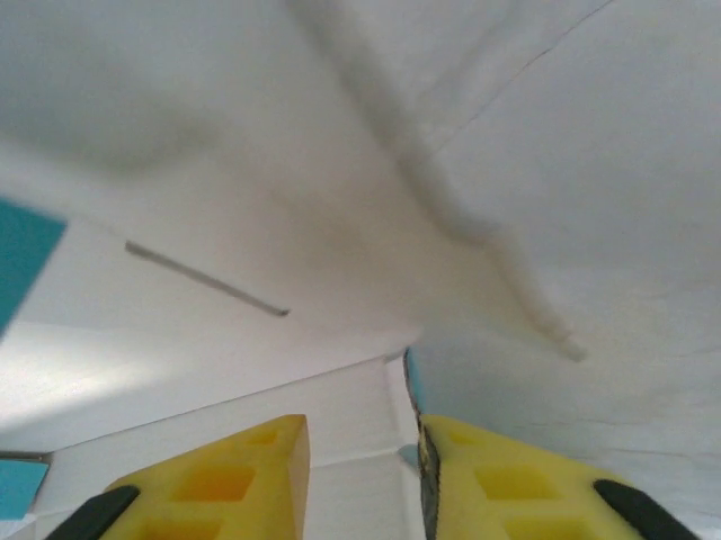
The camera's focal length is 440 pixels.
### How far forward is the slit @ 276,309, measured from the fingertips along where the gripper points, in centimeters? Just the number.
7.6

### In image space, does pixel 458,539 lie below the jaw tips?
yes

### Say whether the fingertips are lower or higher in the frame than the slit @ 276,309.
lower

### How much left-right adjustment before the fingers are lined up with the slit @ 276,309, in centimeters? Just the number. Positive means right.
-3.2

